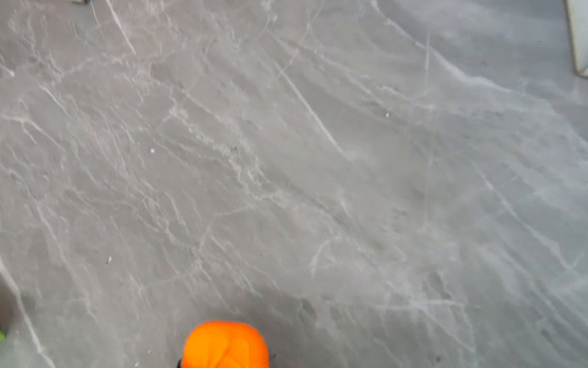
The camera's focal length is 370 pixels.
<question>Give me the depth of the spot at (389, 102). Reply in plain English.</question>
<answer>In this image, the depth of the spot at (389, 102) is roughly 19.7 cm.</answer>
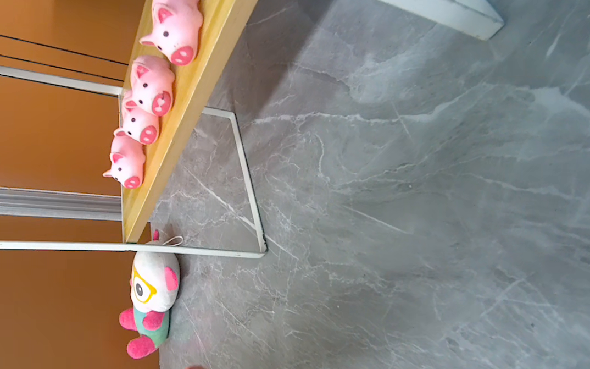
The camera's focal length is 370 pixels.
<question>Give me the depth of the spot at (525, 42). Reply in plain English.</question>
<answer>In this image, the depth of the spot at (525, 42) is roughly 24.3 cm.</answer>
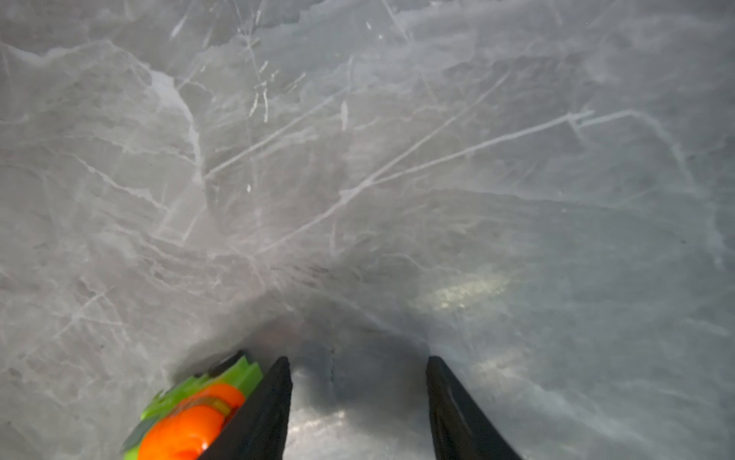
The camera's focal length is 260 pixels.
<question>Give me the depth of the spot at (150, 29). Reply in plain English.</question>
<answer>In this image, the depth of the spot at (150, 29) is roughly 11.7 cm.</answer>
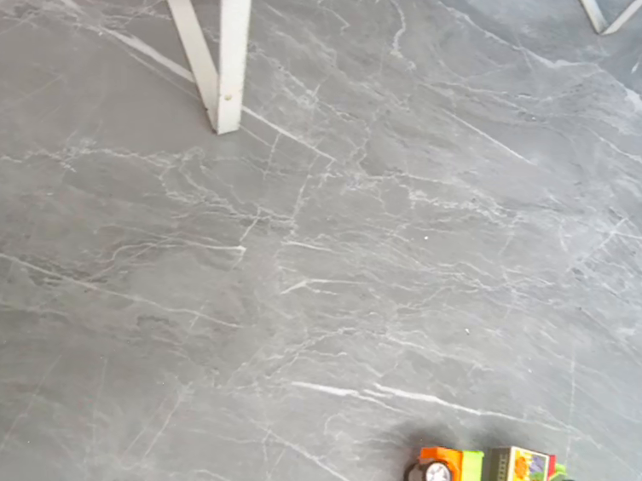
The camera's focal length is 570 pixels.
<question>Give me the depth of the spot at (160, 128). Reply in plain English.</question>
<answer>In this image, the depth of the spot at (160, 128) is roughly 30.2 cm.</answer>
